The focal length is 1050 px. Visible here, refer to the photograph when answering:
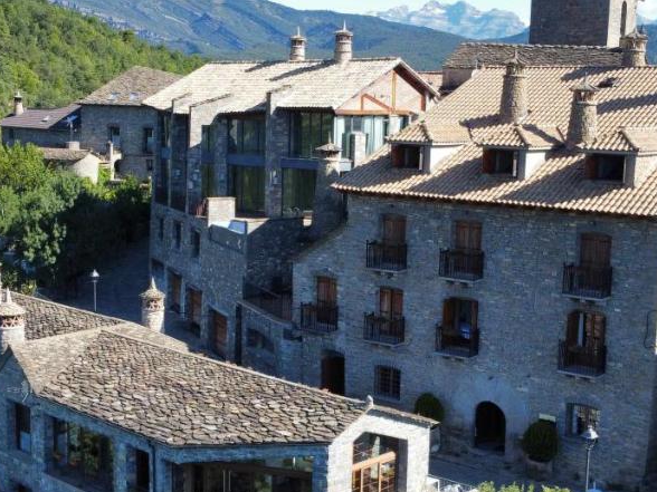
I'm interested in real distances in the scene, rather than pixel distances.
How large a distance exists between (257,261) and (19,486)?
13774 millimetres

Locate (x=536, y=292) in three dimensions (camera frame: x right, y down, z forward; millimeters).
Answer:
(6270, 1422, 31782)

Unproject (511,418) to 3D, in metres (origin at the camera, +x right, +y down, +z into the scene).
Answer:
(5.66, 5.37, 32.53)

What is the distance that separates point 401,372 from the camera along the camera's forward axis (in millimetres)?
34930

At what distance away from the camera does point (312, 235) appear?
137ft

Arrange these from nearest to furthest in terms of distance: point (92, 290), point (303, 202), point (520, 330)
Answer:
1. point (520, 330)
2. point (303, 202)
3. point (92, 290)

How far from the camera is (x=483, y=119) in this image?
37.4 meters

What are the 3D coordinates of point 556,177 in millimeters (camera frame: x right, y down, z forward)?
(6881, -2041, 31982)

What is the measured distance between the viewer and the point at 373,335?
35.4 m

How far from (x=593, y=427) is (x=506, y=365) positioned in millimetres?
3263

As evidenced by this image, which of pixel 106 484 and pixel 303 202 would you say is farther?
pixel 303 202

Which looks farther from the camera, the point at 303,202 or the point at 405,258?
the point at 303,202

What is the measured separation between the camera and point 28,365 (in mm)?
28836

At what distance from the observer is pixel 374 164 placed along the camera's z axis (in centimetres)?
3680

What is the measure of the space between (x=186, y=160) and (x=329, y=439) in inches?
1099

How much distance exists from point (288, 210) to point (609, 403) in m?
18.1

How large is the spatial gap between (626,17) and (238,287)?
3170 cm

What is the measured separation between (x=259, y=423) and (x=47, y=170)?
1546 inches

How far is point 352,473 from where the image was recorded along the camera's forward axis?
24.6 metres

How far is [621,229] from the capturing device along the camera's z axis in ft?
98.2

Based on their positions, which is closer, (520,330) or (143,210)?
(520,330)

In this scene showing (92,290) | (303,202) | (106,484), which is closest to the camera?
(106,484)

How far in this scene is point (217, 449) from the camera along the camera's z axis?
2451 cm
